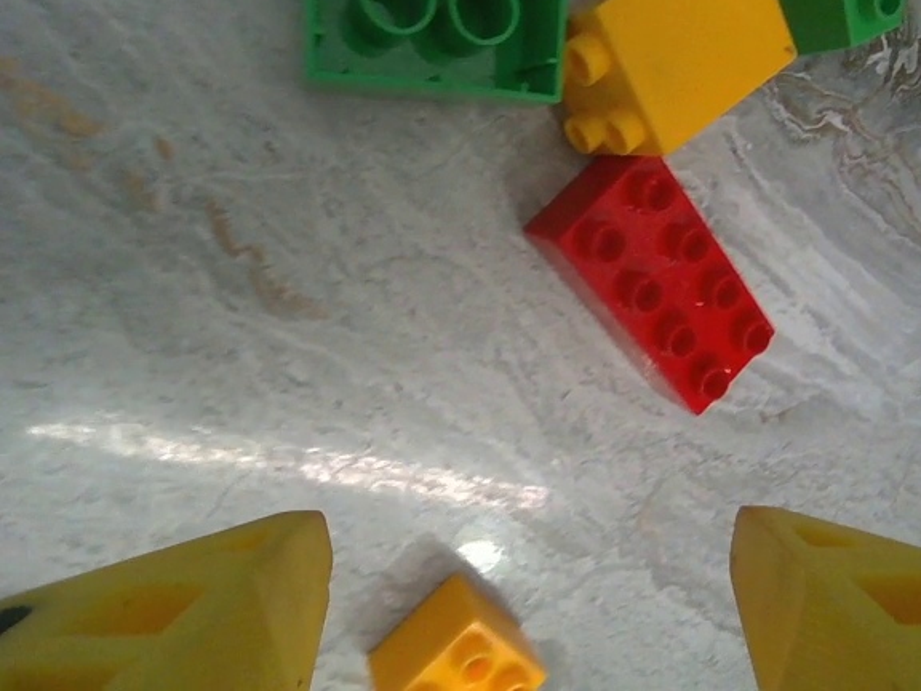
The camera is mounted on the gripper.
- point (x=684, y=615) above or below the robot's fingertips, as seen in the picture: below
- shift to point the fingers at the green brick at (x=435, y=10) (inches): left: 0.7, then up: 2.8
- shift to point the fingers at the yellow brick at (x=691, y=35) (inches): right: 1.2, then up: 2.6
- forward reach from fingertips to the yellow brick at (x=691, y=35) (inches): 2.5
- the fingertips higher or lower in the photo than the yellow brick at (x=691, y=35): lower
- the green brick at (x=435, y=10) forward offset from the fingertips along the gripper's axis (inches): 2.4
